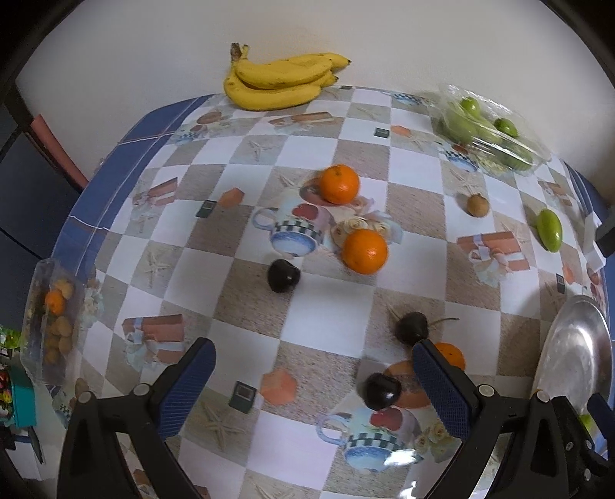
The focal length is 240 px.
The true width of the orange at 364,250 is 3.6 cm.
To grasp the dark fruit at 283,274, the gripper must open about 2.6 cm.
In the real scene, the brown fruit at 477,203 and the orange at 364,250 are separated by 14.7 cm, point to point.
